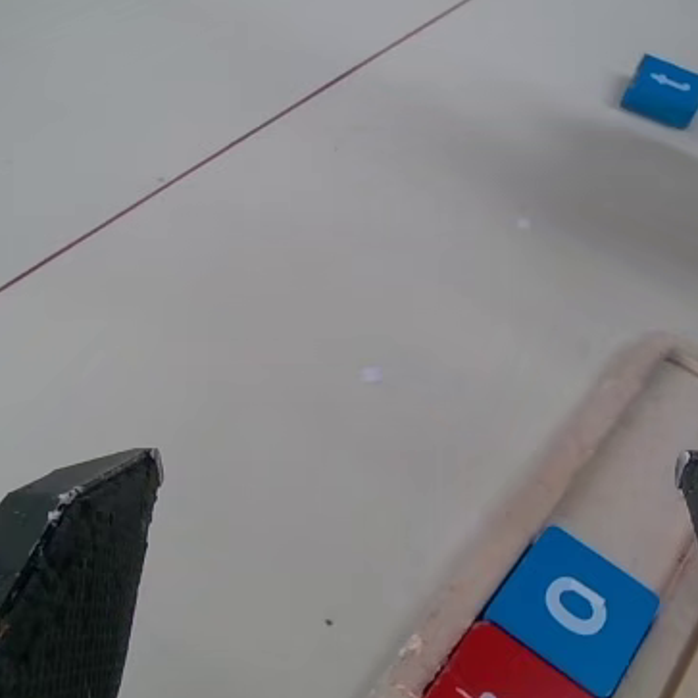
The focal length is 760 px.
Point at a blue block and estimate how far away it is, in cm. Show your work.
Position in the image: (666, 87)
Edge pixels: (652, 122), (674, 66)
Size in pixels = sqrt((674 - 652)^2 + (122 - 66)^2) = 60 px
Physical size ≈ 2.5 cm
Depth = focal length * physical size / size in pixels = 760 * 2.5 / 60 = 31.7 cm
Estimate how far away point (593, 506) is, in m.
0.20
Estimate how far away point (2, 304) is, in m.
0.22
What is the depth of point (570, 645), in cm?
16.7
